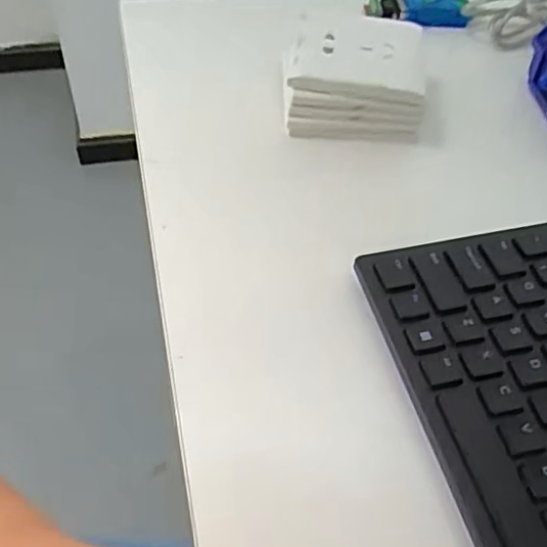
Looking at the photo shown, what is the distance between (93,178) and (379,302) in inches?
54.54

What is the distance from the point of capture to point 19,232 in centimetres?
172.8

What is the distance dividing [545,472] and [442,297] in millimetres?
92

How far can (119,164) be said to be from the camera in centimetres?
150.5

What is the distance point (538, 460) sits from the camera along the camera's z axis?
0.831ft

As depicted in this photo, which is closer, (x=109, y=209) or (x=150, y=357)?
(x=109, y=209)

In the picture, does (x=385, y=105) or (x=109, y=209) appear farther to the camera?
(x=109, y=209)

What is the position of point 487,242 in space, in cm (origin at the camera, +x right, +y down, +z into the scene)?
(11.0, -1.5, 33.4)

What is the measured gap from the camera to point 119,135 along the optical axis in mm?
1442

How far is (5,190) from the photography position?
168.6cm

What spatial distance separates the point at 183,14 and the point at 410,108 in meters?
0.215

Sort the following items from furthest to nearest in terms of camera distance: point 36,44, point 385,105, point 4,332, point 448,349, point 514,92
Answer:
point 4,332 > point 36,44 > point 514,92 > point 385,105 > point 448,349

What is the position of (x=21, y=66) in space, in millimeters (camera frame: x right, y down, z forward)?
(-656, -535, 1670)

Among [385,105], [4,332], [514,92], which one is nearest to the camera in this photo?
[385,105]

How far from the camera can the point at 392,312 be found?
0.308m

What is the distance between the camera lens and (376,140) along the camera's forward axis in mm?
412

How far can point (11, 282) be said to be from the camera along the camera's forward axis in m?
1.797

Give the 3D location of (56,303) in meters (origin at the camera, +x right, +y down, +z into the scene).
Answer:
(-0.637, 0.088, 1.831)

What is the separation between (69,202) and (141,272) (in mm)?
268

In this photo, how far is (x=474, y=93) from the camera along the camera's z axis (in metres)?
0.475

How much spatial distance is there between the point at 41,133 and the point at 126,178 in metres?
0.263

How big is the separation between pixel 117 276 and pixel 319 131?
4.797 feet

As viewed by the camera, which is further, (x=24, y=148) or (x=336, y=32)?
(x=24, y=148)
